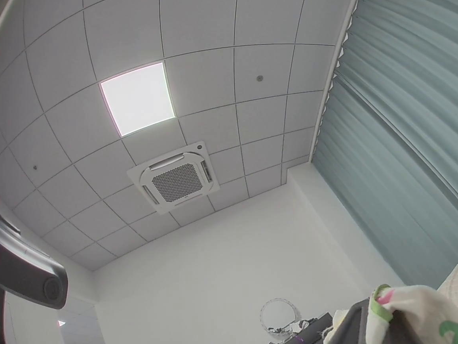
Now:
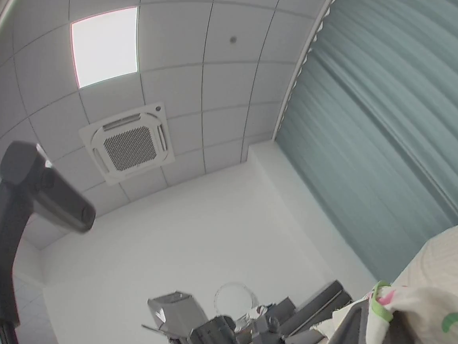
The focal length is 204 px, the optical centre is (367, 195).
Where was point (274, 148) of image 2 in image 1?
[311, 170]
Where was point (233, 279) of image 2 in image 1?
[278, 294]
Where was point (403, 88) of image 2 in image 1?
[427, 111]
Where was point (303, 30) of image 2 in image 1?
[325, 58]
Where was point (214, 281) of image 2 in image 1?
[260, 296]
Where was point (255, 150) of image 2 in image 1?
[294, 173]
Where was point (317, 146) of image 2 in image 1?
[350, 168]
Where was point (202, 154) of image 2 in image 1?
[244, 181]
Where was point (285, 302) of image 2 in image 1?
[325, 317]
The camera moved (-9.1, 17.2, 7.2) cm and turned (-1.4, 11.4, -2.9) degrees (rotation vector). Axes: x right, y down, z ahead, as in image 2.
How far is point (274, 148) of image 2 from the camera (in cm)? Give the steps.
In image 1: (311, 170)
Lens distortion: too large to triangulate
Depth by eye ≈ 309.9 cm
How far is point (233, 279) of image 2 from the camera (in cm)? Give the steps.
In image 1: (278, 294)
Lens distortion: too large to triangulate
Depth by eye ≈ 218.5 cm
